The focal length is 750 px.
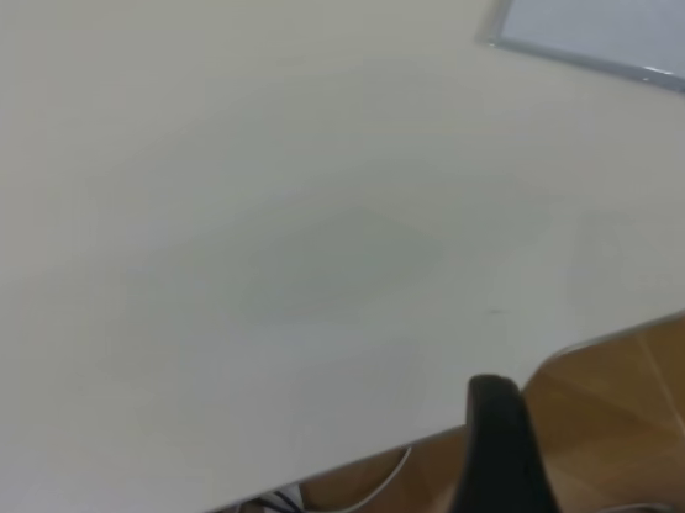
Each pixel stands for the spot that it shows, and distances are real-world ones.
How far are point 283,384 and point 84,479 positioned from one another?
129 mm

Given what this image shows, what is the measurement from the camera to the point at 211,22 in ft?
1.87

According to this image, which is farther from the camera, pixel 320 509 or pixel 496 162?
pixel 320 509

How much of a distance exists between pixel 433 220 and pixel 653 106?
16.7 cm

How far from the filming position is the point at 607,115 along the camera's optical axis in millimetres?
503

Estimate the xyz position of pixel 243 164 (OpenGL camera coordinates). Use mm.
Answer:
(-68, 64, -525)

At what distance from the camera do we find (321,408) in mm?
458

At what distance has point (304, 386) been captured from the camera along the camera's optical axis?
1.522 feet

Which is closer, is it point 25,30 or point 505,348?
point 505,348

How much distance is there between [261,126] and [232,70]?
0.171ft

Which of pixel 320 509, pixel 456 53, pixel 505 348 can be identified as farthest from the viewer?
pixel 320 509

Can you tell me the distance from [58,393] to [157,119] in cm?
20.0

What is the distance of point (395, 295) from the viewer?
0.48 metres

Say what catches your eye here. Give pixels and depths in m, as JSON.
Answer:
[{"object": "bag", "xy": [635, 6], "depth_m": 0.525}]

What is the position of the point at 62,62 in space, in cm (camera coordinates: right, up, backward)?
(-20.7, 14.4, -57.4)

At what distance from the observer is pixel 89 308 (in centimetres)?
50.0

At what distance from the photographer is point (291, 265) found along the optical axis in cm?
49.3

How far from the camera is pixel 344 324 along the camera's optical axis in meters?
0.47
